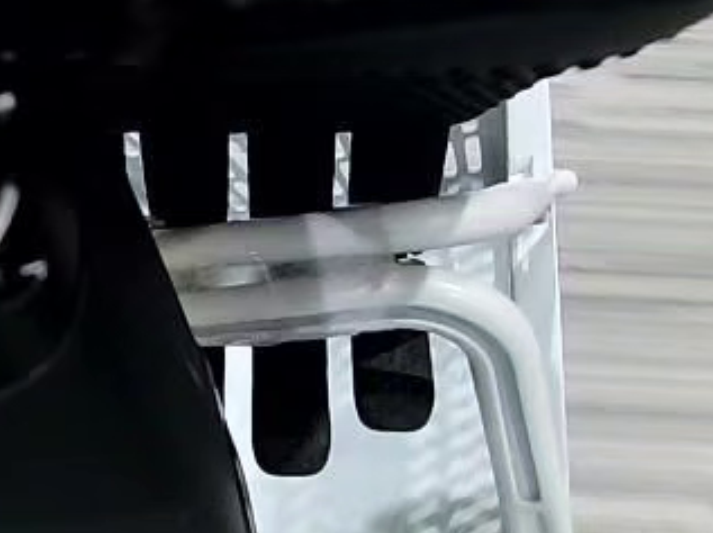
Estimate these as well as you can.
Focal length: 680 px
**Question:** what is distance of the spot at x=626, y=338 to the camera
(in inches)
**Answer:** Around 29.7 inches.

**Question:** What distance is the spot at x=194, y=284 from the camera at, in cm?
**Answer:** Around 9.0 centimetres.

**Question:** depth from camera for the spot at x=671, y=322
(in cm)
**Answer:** Around 77.1 centimetres.

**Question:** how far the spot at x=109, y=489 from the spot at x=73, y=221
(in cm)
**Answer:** Around 3.0 centimetres.

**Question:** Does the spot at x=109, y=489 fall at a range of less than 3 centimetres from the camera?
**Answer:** Nope.

